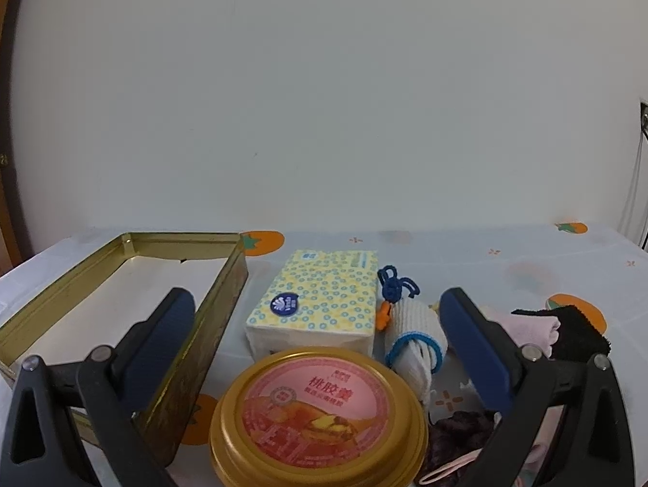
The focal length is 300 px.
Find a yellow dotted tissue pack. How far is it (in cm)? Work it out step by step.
Location: (320, 306)
Edges: (255, 305), (376, 305)
Span in pixels = 376 − 255 = 121 px
True span ≈ 8.8 cm
Distance from the camera = focal length × true span ÷ span in pixels = 300 × 8.8 ÷ 121 = 21.8 cm
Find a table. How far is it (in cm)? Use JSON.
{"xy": [493, 263], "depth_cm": 33.7}
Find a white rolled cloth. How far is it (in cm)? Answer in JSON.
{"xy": [414, 342], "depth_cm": 17.2}
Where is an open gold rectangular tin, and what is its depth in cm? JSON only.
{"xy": [142, 291], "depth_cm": 28.4}
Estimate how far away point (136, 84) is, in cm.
39.5
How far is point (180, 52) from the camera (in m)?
0.374
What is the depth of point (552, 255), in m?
0.335
